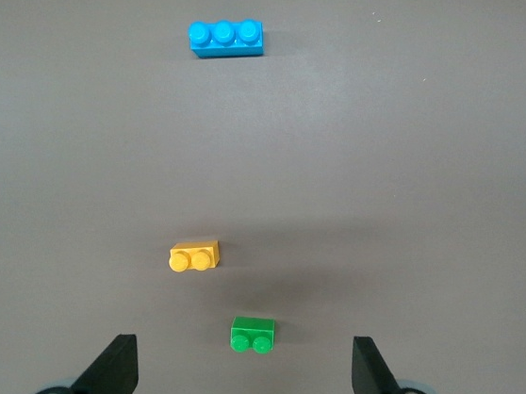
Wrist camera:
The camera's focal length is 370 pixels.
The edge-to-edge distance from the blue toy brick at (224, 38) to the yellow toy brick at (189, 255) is 259 millimetres.
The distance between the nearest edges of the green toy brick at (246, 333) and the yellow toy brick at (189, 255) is 93 millimetres.
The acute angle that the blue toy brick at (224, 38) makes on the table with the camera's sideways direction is 0°.
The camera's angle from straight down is 9°.
